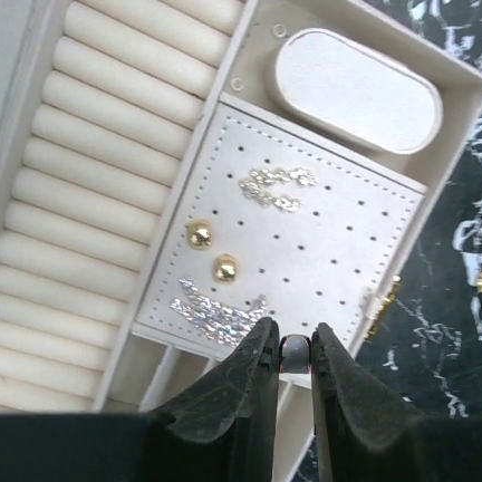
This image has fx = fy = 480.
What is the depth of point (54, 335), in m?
0.219
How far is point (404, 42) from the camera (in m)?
0.187
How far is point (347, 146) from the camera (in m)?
0.208
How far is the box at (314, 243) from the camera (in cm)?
20.8
